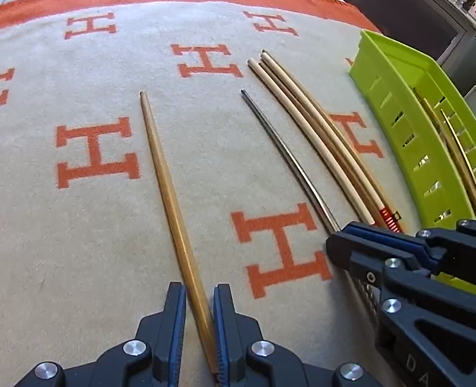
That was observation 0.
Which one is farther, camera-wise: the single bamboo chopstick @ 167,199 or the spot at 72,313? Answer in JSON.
{"estimate": "single bamboo chopstick @ 167,199"}
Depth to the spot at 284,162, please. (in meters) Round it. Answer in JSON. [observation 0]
{"estimate_m": 0.18}
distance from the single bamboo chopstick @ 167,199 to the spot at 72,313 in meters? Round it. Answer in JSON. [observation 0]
{"estimate_m": 0.07}
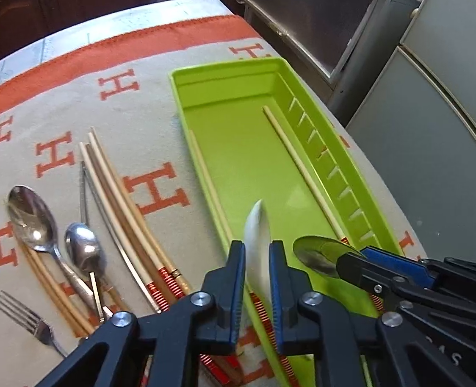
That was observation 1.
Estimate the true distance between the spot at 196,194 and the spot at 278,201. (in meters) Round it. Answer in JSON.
{"estimate_m": 0.07}
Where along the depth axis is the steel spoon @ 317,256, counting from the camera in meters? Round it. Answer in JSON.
{"estimate_m": 0.17}
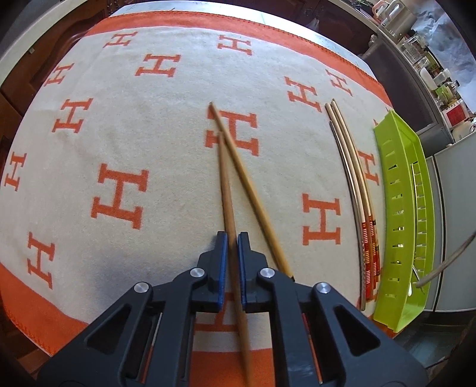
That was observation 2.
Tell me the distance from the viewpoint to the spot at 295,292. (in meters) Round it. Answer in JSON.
{"estimate_m": 0.06}
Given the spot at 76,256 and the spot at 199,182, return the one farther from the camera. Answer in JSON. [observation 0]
{"estimate": "spot at 199,182"}
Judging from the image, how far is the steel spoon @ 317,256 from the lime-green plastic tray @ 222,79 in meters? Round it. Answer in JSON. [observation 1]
{"estimate_m": 0.18}
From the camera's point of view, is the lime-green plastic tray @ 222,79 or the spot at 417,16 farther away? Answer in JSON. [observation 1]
{"estimate": "spot at 417,16"}
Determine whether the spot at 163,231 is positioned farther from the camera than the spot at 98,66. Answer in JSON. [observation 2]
{"estimate": false}
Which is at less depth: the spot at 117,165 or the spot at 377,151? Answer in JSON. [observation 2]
{"estimate": "spot at 117,165"}
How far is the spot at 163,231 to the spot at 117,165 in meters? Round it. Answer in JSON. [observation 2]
{"estimate_m": 0.07}
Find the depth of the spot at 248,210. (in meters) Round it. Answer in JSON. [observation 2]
{"estimate_m": 0.14}
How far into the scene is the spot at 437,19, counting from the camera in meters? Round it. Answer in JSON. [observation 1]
{"estimate_m": 0.31}
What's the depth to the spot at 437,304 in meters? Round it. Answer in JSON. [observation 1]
{"estimate_m": 0.08}
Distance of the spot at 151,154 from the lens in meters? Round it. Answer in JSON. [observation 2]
{"estimate_m": 0.13}
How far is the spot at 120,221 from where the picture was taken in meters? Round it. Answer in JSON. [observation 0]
{"estimate_m": 0.13}
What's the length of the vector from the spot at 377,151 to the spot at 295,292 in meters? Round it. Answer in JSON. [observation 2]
{"estimate_m": 0.25}
